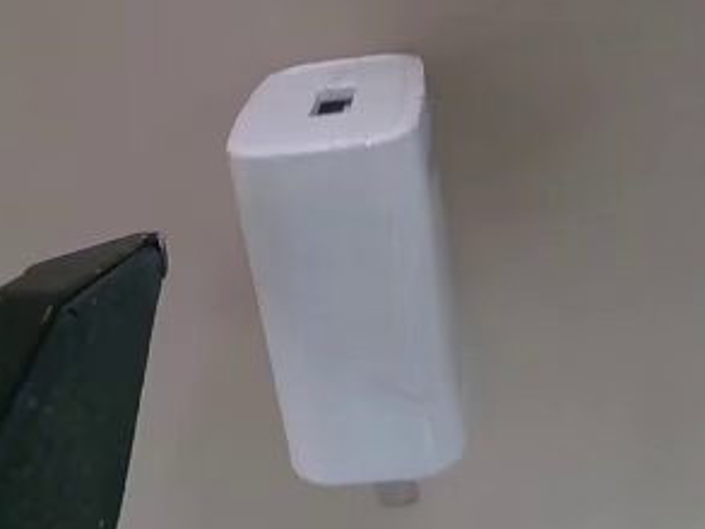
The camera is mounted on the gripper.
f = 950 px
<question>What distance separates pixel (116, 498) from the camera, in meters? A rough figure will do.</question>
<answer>roughly 0.09 meters</answer>
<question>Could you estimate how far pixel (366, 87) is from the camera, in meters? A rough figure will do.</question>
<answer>roughly 0.11 meters</answer>
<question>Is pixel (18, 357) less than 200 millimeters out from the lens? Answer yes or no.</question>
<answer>yes</answer>
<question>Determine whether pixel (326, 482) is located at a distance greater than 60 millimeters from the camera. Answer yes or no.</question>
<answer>yes</answer>
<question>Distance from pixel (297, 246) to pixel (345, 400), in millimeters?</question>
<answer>roughly 21 millimeters</answer>
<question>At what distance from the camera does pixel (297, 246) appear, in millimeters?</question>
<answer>roughly 108 millimeters</answer>
